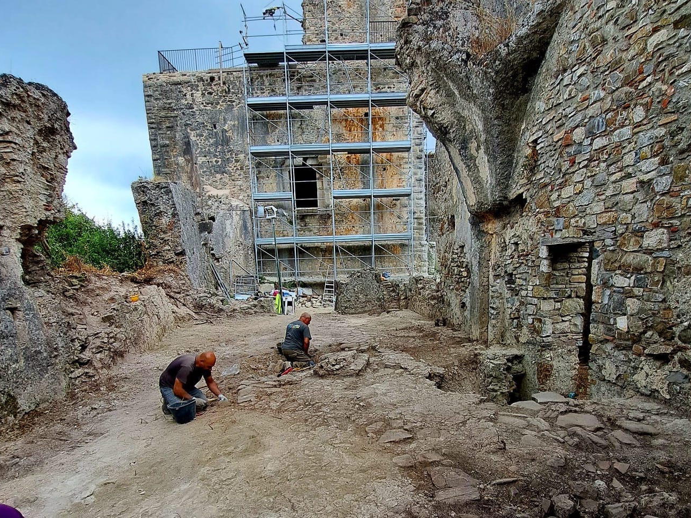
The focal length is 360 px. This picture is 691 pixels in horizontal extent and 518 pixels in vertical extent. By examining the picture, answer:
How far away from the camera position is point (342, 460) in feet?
9.58

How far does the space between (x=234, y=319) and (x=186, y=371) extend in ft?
20.9

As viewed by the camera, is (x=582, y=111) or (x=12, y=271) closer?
(x=582, y=111)

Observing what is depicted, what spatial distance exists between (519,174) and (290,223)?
11.8 meters

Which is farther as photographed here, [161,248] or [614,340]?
[161,248]

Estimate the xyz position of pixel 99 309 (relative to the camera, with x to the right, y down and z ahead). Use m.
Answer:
(-4.37, 0.91, 6.55)

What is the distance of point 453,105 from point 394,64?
10.7m

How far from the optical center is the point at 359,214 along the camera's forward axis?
15.6 m

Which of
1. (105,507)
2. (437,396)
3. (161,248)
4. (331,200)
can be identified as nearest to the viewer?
(105,507)

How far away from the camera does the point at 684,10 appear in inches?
108

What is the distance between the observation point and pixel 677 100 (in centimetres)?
280

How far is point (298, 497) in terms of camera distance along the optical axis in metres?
2.51

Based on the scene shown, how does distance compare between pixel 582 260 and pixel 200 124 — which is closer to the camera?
pixel 582 260

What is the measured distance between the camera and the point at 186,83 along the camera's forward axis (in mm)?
15775

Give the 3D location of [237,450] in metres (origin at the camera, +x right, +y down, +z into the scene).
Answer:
(-0.97, 1.74, 3.27)

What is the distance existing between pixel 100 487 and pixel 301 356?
11.1 ft

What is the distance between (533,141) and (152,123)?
16.3 metres

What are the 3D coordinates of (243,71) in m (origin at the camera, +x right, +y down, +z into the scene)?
(-4.31, -7.96, 15.38)

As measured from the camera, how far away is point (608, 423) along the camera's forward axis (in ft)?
9.45

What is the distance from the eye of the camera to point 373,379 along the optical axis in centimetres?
488

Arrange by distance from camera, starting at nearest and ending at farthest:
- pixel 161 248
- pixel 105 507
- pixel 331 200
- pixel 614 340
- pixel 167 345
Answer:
pixel 105 507, pixel 614 340, pixel 167 345, pixel 161 248, pixel 331 200

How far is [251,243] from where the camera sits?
617 inches

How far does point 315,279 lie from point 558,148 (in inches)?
477
